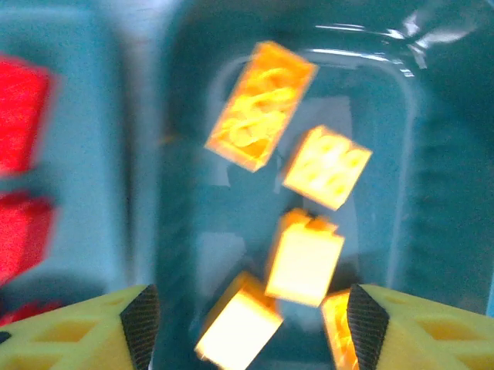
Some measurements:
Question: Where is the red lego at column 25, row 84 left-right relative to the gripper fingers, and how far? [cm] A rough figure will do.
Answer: left: 13 cm

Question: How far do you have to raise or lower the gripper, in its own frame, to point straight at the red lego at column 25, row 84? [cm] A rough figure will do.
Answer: up: 5 cm

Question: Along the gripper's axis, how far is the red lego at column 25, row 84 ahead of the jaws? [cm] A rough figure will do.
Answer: 11 cm

